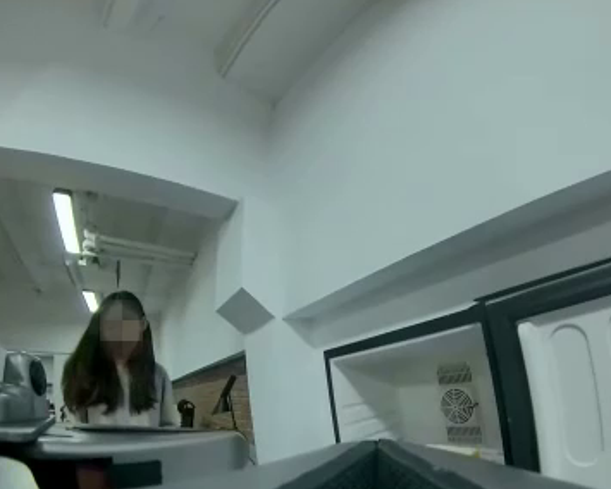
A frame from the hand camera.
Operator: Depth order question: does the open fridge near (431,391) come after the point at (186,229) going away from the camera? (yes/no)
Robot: no
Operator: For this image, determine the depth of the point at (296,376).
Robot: about 1051 mm
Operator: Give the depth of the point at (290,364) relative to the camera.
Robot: about 1065 mm
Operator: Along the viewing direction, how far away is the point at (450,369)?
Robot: about 464 mm
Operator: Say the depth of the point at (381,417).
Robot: about 504 mm
